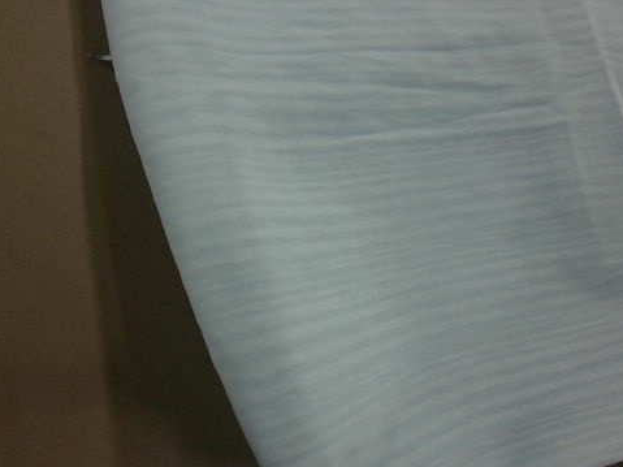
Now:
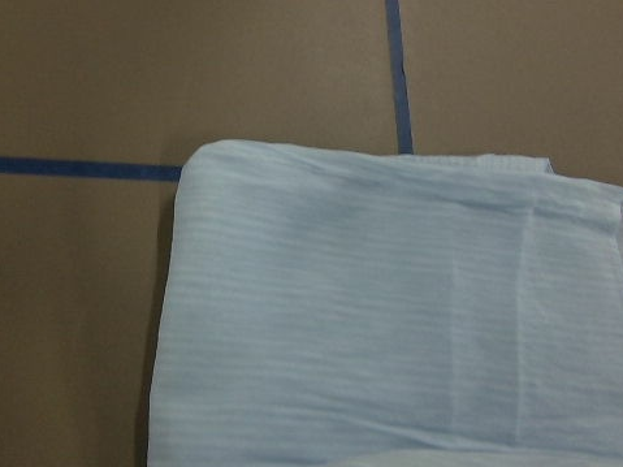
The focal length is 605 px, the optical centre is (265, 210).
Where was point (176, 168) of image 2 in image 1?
out of view
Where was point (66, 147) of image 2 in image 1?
out of view
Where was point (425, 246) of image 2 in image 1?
out of view
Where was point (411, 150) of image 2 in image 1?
out of view
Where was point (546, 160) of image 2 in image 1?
out of view
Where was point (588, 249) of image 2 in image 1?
out of view
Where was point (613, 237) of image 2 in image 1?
out of view
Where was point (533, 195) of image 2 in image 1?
out of view
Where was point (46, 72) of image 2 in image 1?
out of view
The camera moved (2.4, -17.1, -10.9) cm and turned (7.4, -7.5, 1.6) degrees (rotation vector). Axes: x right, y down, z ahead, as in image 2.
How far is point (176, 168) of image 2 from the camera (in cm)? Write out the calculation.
In image 1: out of view, so can't triangulate
Depth by eye ~ 36.1 cm
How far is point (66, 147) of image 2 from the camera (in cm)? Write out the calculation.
In image 1: out of view, so can't triangulate
Depth by eye ~ 35.5 cm
